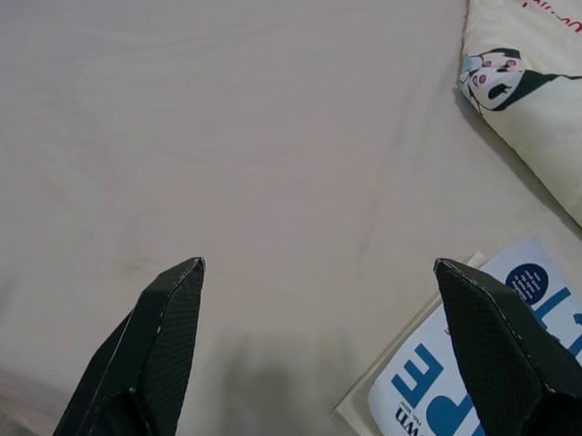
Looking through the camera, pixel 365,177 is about 430 mm away.
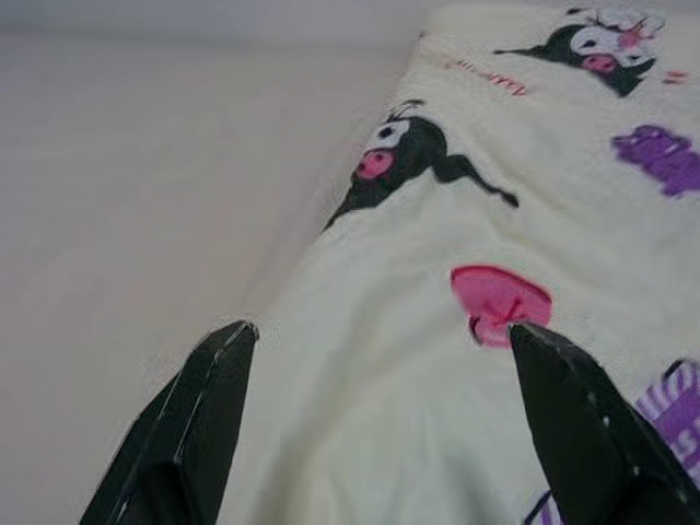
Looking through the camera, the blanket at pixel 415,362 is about 268 mm away.
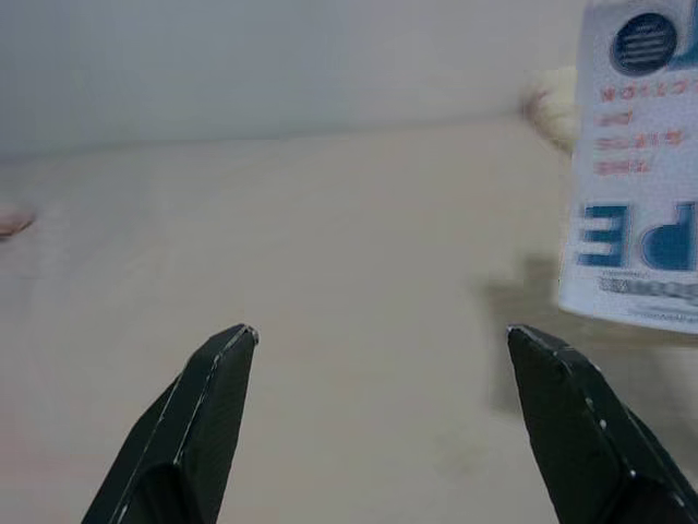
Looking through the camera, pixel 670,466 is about 66 mm away.
